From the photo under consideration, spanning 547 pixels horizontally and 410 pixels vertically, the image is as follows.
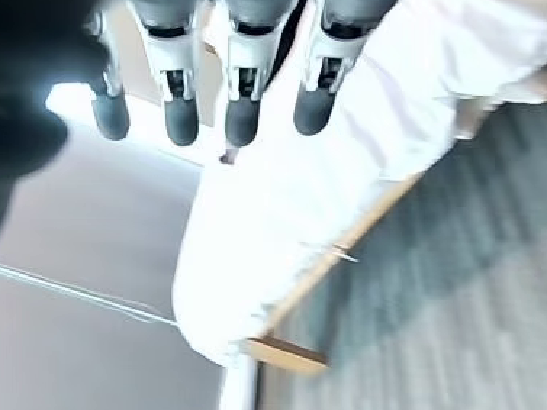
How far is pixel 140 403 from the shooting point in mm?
1655

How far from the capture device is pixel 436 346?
1.065 metres

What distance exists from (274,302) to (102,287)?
3.216 ft

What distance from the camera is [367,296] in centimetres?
140.8

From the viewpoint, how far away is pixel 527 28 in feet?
1.982

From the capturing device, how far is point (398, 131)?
29.49 inches

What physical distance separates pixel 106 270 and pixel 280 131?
1284 millimetres

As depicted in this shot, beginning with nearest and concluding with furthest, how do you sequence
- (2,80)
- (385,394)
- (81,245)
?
1. (2,80)
2. (385,394)
3. (81,245)

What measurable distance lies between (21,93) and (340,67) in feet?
0.340

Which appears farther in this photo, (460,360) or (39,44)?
(460,360)

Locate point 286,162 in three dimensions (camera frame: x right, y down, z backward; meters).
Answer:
(0.022, -0.077, -0.850)

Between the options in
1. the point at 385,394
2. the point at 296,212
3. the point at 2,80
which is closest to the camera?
the point at 2,80

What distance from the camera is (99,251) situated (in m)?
1.857

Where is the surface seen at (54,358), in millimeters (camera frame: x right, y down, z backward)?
(-809, 574, -1595)

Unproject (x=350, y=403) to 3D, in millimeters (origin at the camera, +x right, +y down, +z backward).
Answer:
(201, 537, -1294)

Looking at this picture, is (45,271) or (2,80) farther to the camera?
(45,271)

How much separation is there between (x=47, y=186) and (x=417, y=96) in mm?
1683

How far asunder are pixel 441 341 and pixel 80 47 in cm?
111.0

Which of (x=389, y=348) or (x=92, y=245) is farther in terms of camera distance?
(x=92, y=245)

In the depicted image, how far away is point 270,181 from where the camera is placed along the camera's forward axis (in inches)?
34.99

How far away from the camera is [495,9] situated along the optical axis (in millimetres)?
603

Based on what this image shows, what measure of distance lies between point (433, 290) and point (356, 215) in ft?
1.229

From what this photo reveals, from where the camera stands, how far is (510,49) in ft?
2.048
